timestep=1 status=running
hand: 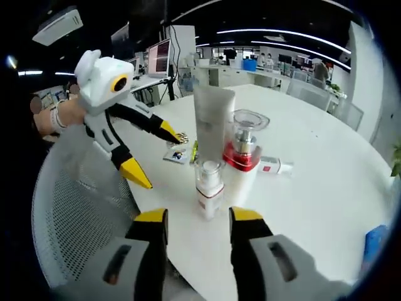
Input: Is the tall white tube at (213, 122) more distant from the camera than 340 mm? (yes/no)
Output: No.
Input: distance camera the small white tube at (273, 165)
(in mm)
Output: 248 mm.
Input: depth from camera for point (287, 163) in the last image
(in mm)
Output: 250 mm.
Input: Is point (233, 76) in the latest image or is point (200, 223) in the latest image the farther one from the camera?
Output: Point (233, 76) in the latest image.
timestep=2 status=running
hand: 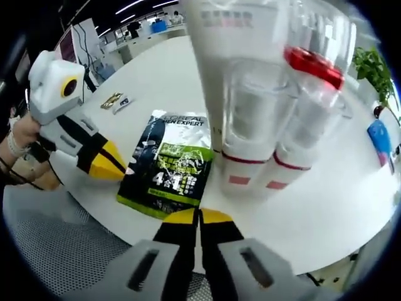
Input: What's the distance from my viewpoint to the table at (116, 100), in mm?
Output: 284 mm.
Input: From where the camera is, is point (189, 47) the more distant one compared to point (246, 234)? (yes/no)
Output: Yes.
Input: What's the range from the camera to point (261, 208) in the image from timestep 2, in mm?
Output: 118 mm.
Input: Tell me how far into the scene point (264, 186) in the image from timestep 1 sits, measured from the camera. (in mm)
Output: 238 mm.
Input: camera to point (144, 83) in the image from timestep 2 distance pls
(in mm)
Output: 303 mm.
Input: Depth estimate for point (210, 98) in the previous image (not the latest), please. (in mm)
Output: 133 mm.
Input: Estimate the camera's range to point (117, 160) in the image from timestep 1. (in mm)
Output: 134 mm.
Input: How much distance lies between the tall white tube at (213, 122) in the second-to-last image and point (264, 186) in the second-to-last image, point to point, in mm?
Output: 184 mm.
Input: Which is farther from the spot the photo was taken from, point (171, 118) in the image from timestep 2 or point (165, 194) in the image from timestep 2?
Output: Point (171, 118) in the image from timestep 2.
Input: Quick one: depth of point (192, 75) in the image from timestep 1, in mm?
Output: 3410 mm.
